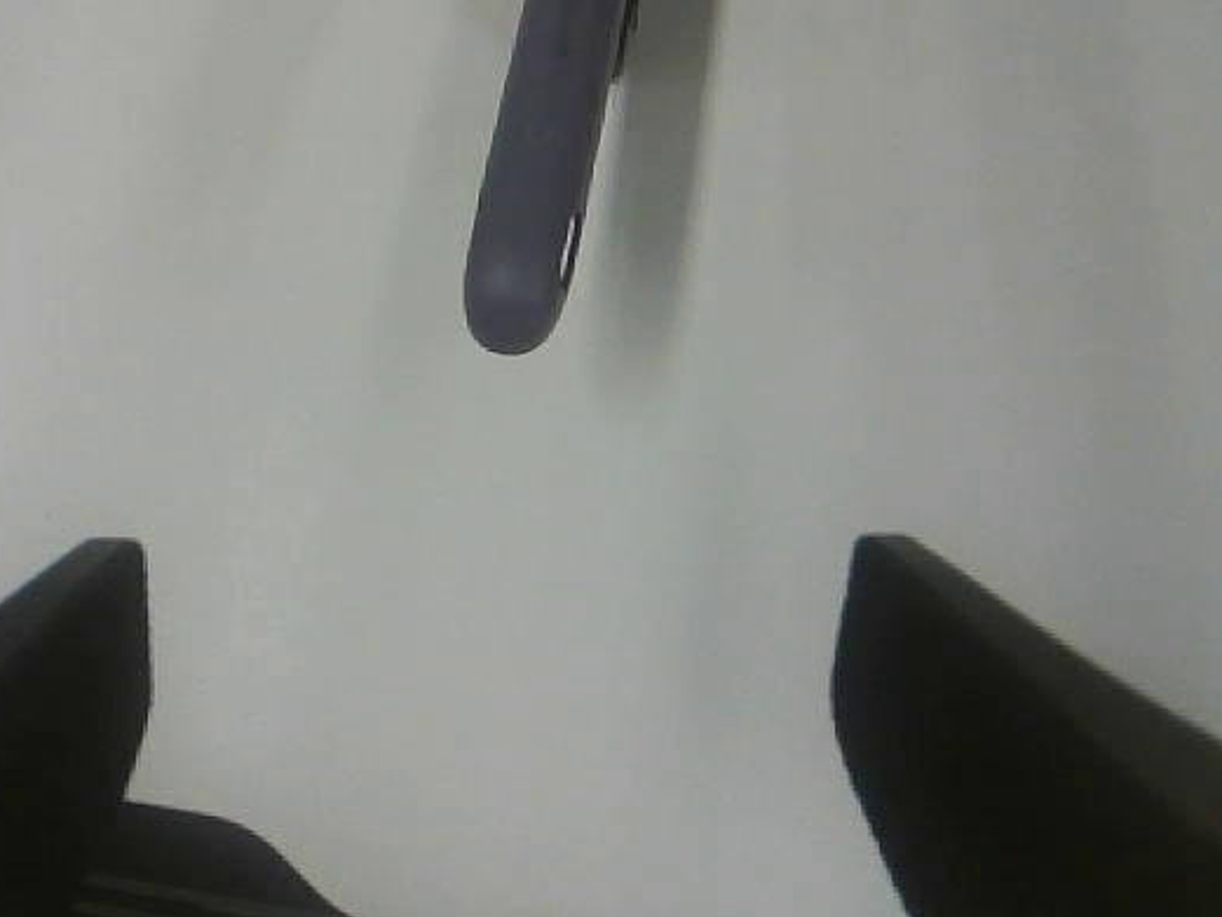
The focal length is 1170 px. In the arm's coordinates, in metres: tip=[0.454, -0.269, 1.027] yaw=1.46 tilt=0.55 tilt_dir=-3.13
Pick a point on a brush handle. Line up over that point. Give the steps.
Brush handle: at (526, 233)
Going straight down, the gripper lands at: (535, 559)
Offset right in the picture ≈ 0.000 m
Offset up in the picture ≈ 0.083 m
Picture right, in the arm's axes = (cos(yaw), sin(yaw)) = (cos(1.46), sin(1.46)) = (0.111, 0.994)
Picture up, in the arm's axes = (-sin(yaw), cos(yaw)) = (-0.994, 0.111)
Move = offset right × picture right + offset up × picture up = 0.000 × (0.111, 0.994) + 0.083 × (-0.994, 0.111) = (-0.083, 0.009) m
Target = tip + move = (0.454, -0.269) + (-0.083, 0.009) = (0.371, -0.260) m
Length of the move = √((-0.083)² + 0.009²) = 0.083 m
Lined up before moving (within 0.02 m)? 0.083 ≥ 0.02, so no
